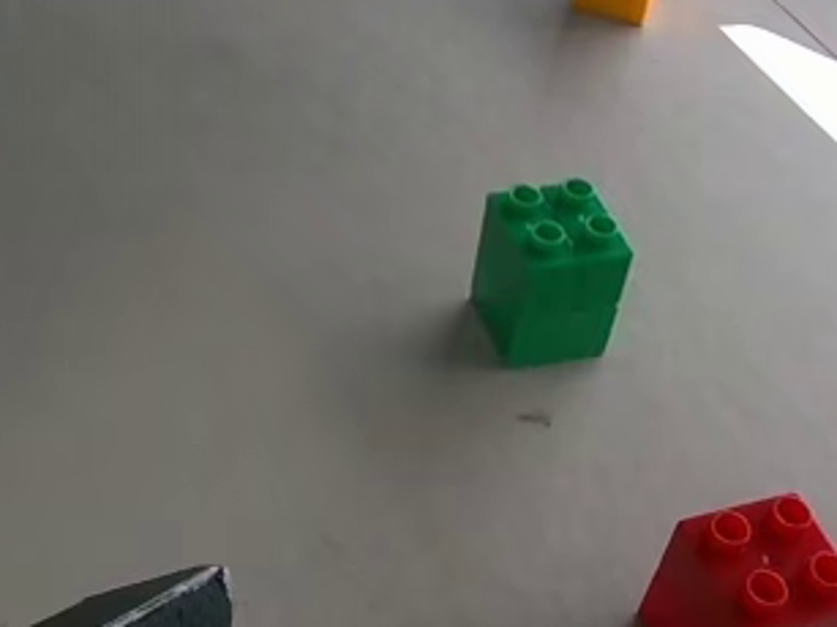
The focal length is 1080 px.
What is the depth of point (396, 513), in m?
0.25
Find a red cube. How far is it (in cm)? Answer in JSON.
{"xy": [753, 598], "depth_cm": 20.1}
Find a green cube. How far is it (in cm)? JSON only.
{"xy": [552, 252], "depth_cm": 26.2}
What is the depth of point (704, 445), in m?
0.28
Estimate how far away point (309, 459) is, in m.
0.25
